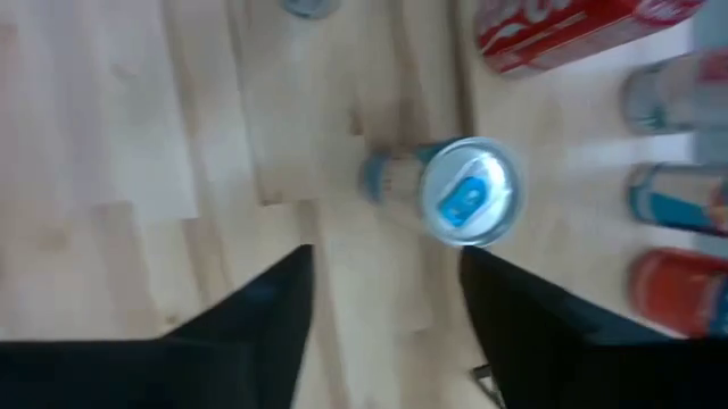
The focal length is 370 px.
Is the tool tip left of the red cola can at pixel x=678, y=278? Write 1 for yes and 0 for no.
1
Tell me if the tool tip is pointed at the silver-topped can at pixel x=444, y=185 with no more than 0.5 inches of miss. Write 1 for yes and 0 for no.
0
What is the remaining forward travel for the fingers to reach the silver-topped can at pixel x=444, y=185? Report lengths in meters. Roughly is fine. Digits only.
0.07
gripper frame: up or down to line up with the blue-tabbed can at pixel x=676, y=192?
down
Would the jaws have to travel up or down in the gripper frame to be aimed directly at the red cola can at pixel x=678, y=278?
down
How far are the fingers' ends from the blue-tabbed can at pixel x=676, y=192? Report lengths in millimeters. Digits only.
261
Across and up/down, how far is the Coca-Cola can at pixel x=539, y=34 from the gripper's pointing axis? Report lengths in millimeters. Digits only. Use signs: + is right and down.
(85, -71)
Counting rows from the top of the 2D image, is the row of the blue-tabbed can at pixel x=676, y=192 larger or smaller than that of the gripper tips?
smaller
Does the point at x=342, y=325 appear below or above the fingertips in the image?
below
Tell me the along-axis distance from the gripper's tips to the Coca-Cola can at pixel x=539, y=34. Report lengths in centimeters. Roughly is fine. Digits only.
12
